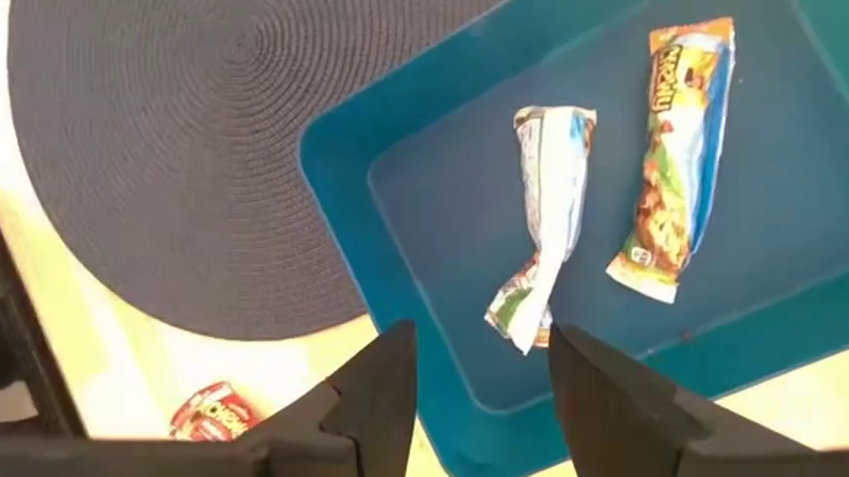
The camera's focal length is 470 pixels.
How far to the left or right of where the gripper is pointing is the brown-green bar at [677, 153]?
right by 99 mm
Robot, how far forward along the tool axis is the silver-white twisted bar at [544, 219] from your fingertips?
125 mm
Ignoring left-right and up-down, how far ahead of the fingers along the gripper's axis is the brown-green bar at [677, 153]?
122 mm
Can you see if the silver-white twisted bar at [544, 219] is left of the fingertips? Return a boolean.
false
